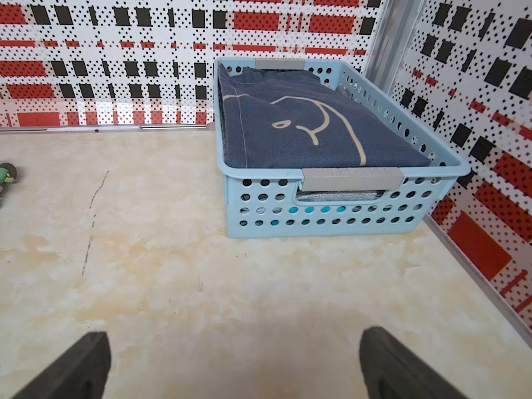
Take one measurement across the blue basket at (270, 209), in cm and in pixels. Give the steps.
Actual size ≈ 21.6 cm
Edges: (217, 148), (444, 141)
Apparent size = √((444 - 217)² + (148 - 141)²) = 227 px
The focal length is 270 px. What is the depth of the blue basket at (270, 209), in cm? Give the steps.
Depth = focal length · actual size / apparent size = 270 · 21.6 / 227 = 25.7 cm
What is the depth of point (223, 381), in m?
0.179
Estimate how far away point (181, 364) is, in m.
0.186
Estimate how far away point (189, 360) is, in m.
0.188
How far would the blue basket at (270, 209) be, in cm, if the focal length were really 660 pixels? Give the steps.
Depth = focal length · actual size / apparent size = 660 · 21.6 / 227 = 62.8 cm
